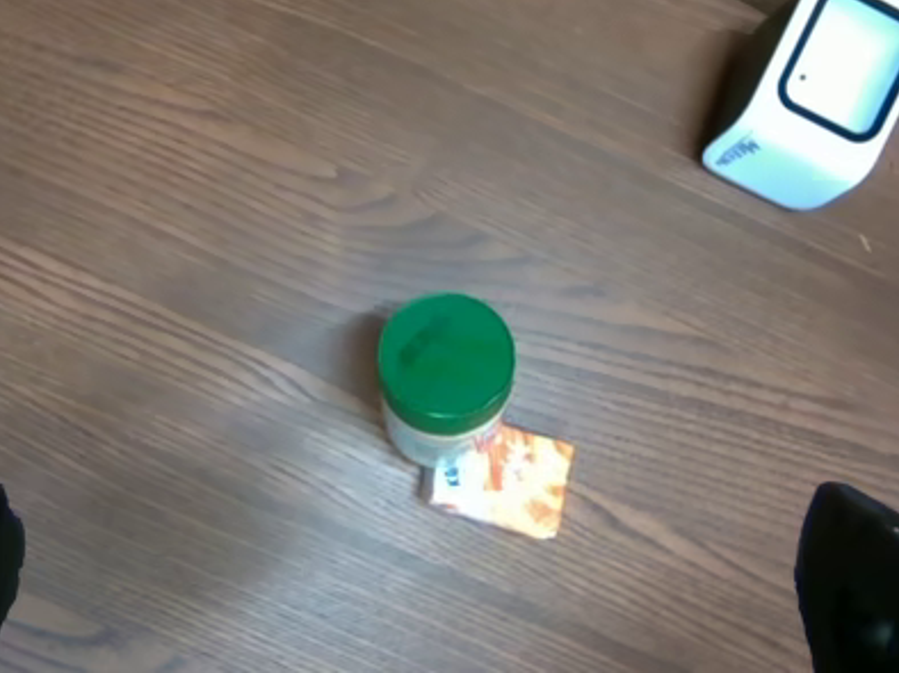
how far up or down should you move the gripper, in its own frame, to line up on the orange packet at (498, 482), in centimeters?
For the arm to point straight at the orange packet at (498, 482), its up/down shift in the tool frame is 21.3 centimeters down.
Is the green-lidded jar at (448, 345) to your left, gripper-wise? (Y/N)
N.
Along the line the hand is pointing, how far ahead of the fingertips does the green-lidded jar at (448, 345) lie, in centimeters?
That'd be 23.1 centimeters.
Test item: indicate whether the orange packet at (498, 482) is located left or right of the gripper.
Looks like right.
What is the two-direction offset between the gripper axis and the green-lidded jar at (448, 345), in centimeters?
The gripper should go 3.4 centimeters to the right and 11.9 centimeters down.
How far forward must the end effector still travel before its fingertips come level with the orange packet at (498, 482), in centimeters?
The orange packet at (498, 482) is 24.0 centimeters ahead.
